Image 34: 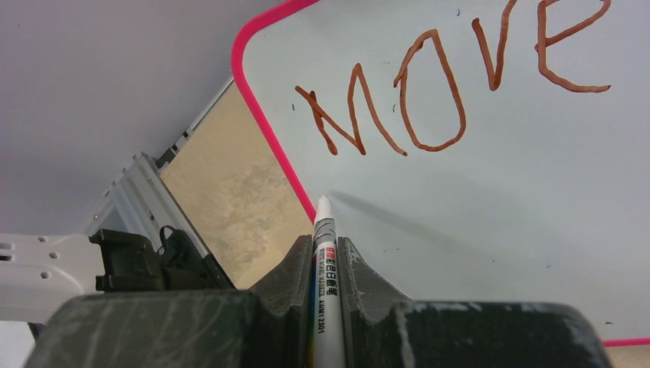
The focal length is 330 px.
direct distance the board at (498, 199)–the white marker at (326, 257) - 5 inches
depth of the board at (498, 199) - 7 inches
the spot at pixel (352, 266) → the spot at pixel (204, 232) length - 16 inches
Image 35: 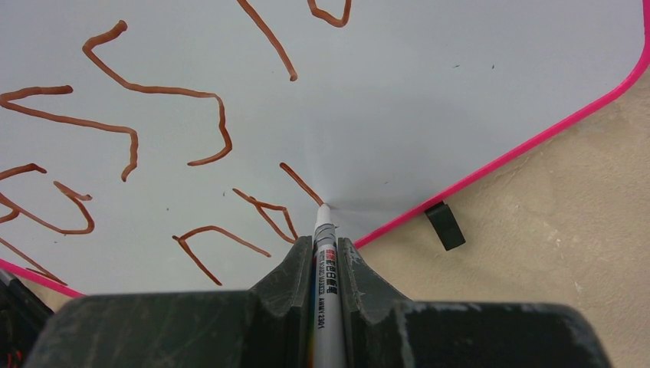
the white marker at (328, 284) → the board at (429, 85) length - 5 inches
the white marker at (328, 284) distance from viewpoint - 4 inches
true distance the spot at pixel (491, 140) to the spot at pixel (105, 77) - 8 inches
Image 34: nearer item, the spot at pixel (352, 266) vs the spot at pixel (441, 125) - The spot at pixel (352, 266)
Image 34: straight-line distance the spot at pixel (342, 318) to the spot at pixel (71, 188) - 24 inches
